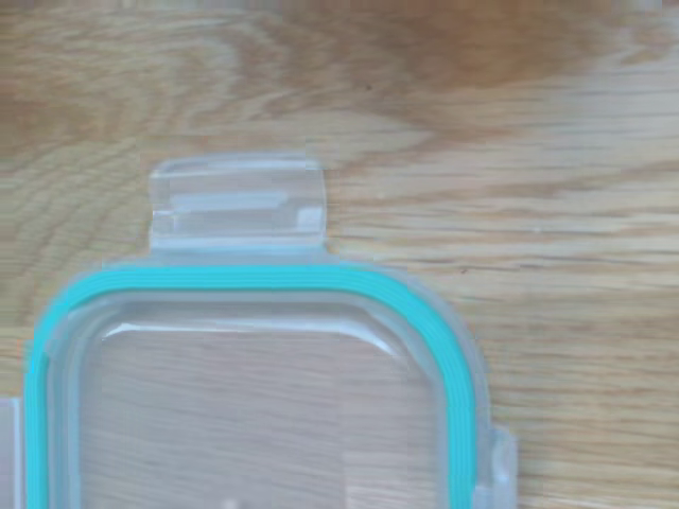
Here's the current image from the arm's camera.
What's the distance to the lid at (x=255, y=403) from the camera position? 6.7 inches.
What is the depth value of the point at (x=262, y=199)? 6.7 inches.
please estimate depth for the point at (x=206, y=380) 6.9 inches.
Assess if the point at (x=377, y=176) is at a larger distance from the camera than the point at (x=40, y=436). (Y/N) N.
